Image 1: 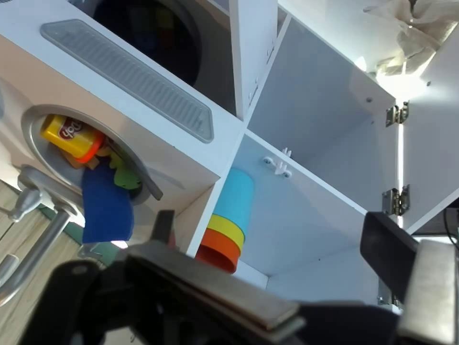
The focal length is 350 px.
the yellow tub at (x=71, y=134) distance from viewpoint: 14.6 inches
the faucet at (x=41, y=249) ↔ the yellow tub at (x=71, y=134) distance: 6.9 inches
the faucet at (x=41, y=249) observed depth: 17.3 inches
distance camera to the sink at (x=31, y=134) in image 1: 15.5 inches
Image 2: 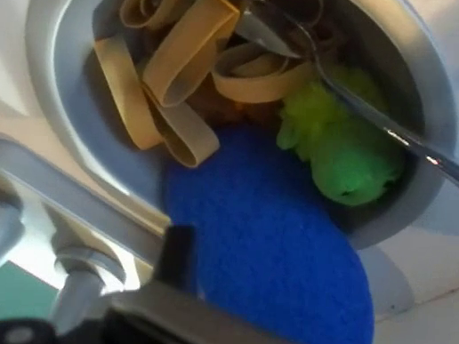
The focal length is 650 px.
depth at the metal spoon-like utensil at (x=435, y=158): 8.9 inches
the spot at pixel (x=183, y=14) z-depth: 9.6 inches
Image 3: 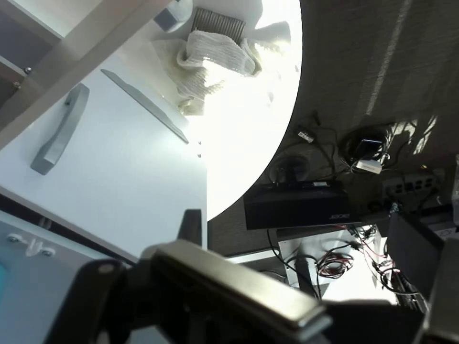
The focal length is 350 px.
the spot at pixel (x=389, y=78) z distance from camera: 57.2 inches
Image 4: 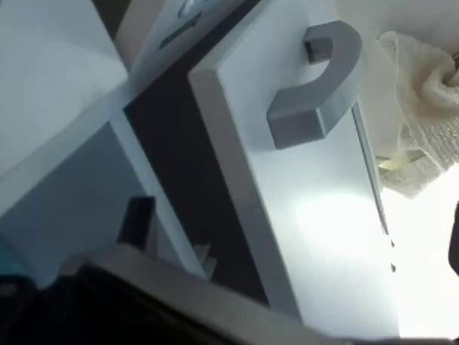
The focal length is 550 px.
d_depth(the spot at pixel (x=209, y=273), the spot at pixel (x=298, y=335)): 4.0 inches
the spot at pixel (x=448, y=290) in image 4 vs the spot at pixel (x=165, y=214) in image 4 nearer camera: the spot at pixel (x=165, y=214) in image 4
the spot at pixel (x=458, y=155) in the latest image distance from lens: 17.2 inches
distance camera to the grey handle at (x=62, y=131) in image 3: 12.2 inches
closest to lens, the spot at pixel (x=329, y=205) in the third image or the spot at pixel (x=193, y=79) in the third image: the spot at pixel (x=193, y=79) in the third image
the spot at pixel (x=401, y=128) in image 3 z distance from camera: 64.5 inches
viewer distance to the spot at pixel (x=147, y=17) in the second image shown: 10.2 inches
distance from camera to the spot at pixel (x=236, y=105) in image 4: 6.2 inches
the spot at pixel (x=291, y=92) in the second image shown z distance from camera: 10.2 inches
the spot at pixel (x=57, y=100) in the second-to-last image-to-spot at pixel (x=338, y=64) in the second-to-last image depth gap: 46.4 inches
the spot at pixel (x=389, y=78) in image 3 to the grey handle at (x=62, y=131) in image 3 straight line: 56.8 inches
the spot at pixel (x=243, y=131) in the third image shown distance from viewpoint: 26.7 inches
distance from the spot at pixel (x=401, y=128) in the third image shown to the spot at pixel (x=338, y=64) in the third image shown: 19.3 inches
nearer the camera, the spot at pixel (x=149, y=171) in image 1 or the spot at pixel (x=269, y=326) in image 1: the spot at pixel (x=269, y=326) in image 1
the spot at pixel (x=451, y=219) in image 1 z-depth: 73.3 inches
